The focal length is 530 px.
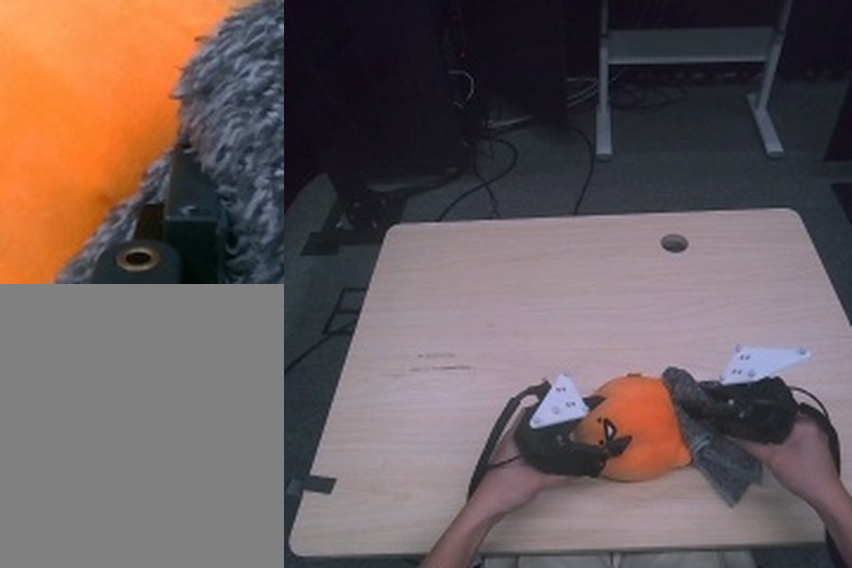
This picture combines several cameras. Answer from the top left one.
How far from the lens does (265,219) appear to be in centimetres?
7.6

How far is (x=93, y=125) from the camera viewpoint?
12.3 cm

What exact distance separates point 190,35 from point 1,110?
0.047 meters

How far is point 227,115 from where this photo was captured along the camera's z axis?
0.084 meters

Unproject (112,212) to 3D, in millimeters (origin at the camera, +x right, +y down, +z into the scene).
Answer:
(-5, 13, 101)

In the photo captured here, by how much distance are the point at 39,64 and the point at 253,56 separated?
0.057 meters

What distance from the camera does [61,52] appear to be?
0.125 meters

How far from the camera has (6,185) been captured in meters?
0.123

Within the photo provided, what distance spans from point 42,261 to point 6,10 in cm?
6.0

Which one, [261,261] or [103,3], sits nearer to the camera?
[261,261]

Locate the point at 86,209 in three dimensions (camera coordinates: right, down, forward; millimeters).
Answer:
(-11, 14, 113)

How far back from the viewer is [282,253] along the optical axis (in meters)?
0.074

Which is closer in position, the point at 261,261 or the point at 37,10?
the point at 261,261

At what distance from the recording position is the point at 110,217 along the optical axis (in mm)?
100

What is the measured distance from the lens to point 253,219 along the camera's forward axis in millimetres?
77

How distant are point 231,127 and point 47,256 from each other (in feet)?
0.199

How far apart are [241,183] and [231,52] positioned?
2.3cm

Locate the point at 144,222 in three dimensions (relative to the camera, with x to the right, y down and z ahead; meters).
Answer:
(0.001, 0.013, 0.087)

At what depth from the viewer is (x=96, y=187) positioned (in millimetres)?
112
